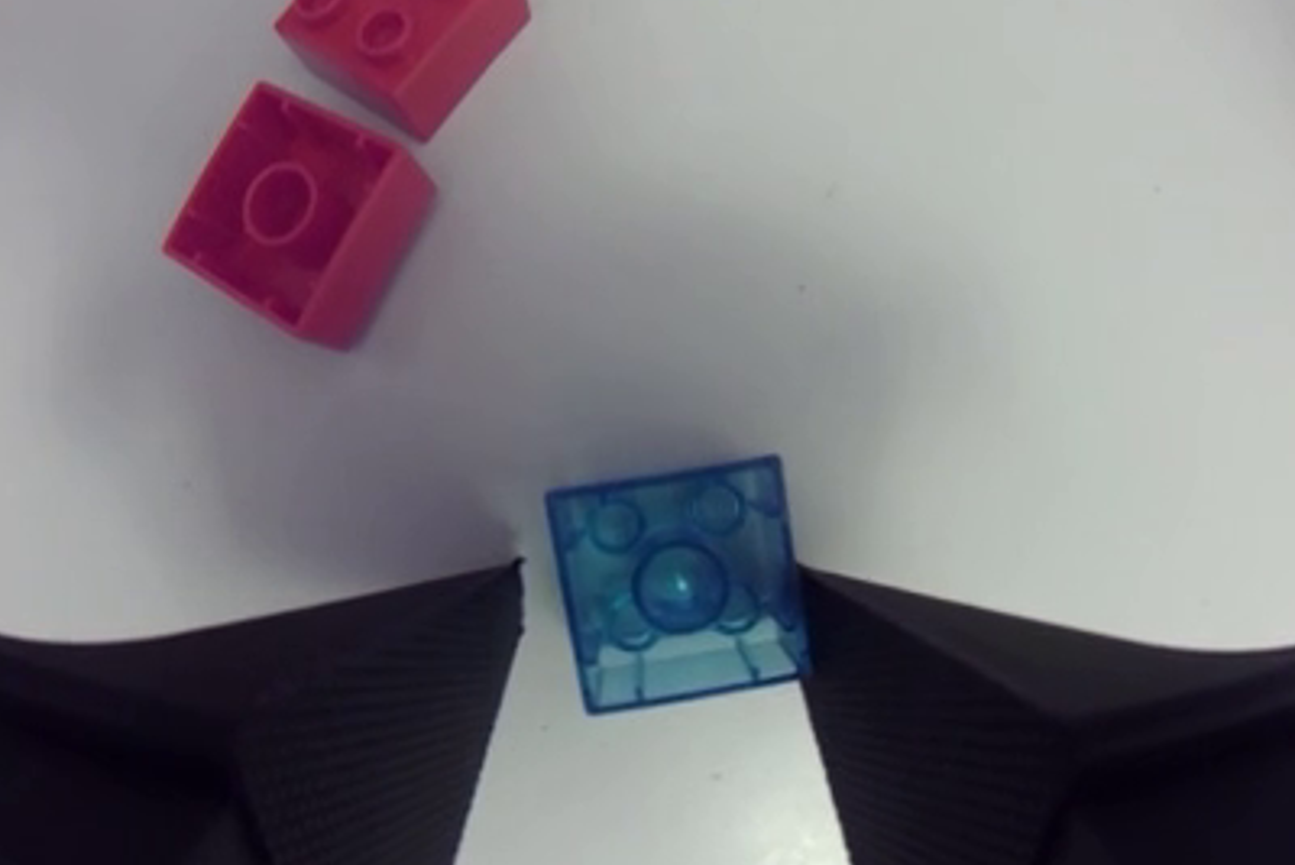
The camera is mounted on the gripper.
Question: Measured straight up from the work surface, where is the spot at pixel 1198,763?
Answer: 77 mm

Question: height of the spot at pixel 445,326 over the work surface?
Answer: 0 mm

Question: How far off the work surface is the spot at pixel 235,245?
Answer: 18 mm

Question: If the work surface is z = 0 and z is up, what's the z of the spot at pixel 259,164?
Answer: 18 mm

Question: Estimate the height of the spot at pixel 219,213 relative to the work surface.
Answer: 19 mm

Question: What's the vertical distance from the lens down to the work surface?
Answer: 119 mm

